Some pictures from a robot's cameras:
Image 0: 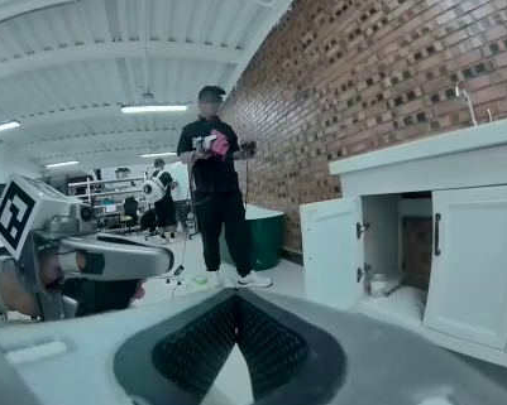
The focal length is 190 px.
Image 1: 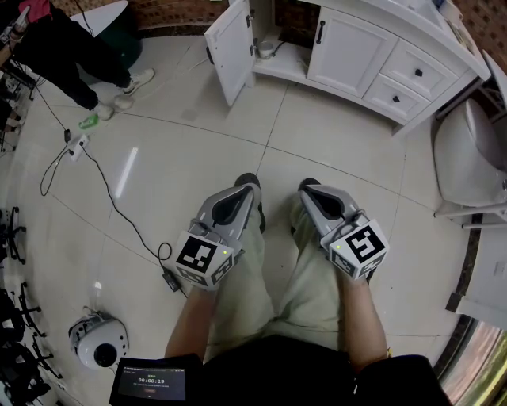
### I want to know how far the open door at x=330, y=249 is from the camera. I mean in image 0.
0.64 m

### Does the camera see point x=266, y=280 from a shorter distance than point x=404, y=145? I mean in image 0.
no

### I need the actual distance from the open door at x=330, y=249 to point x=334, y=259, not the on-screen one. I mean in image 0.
0.05 m

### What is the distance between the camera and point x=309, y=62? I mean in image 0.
1.34 m

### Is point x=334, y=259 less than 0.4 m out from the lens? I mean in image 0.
no

